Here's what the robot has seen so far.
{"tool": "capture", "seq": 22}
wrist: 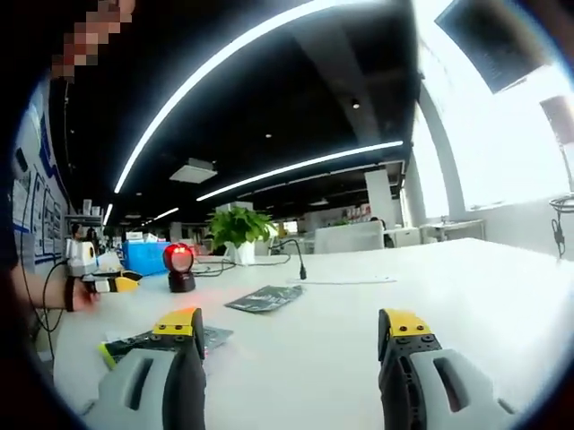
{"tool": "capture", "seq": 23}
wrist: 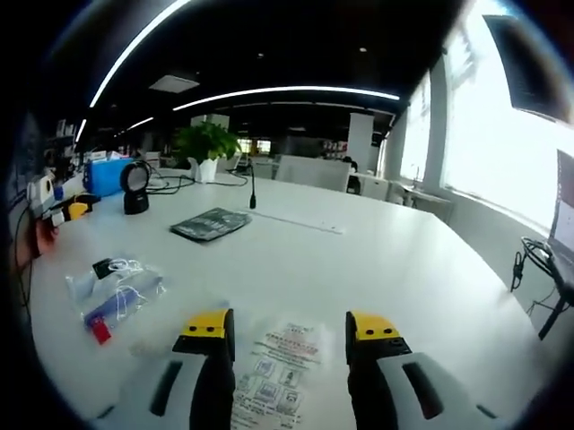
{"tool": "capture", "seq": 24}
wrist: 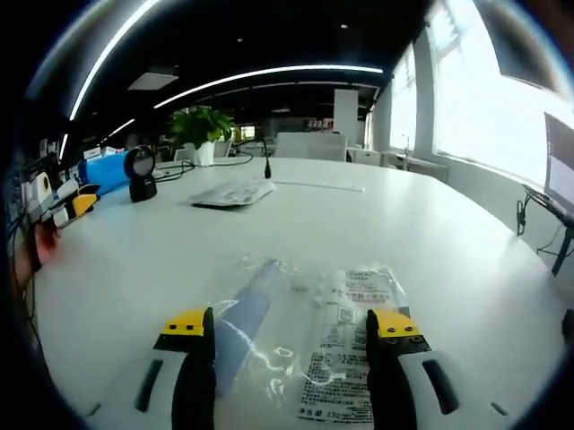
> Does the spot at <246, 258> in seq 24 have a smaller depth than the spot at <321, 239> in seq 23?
yes
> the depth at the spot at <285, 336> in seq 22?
21.5 cm
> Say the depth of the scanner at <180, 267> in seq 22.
43.6 cm
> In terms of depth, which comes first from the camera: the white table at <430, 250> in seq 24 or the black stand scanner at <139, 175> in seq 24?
the white table
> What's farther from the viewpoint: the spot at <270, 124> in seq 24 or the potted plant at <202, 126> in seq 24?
the spot at <270, 124> in seq 24
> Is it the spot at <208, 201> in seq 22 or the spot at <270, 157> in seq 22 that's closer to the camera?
the spot at <270, 157> in seq 22
